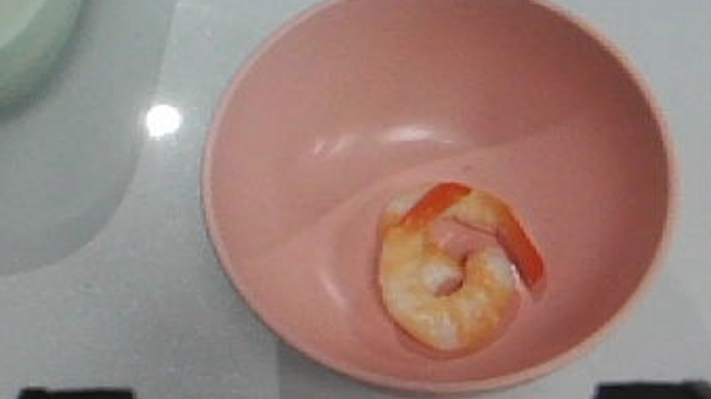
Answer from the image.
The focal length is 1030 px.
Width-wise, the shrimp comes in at 0.051 m.
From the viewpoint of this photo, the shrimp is 0.317 m away.
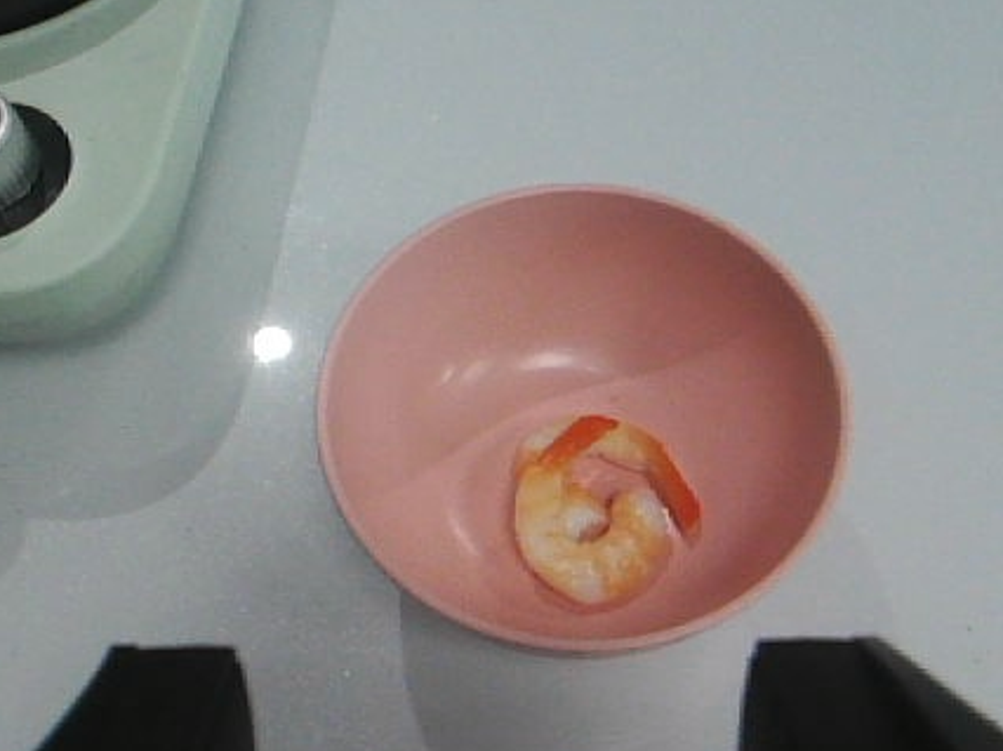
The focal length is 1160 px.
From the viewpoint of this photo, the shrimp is 0.317 m away.
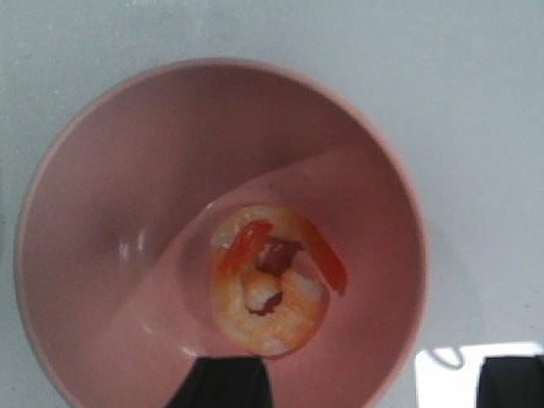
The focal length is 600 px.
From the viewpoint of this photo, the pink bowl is 0.224 m away.
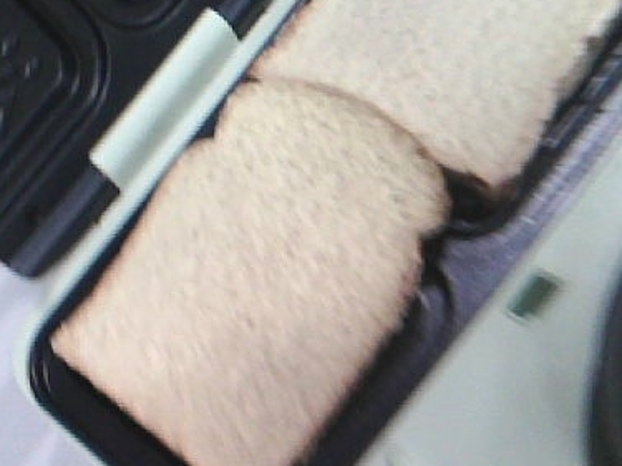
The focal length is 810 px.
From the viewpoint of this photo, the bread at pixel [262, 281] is 0.238 m away.
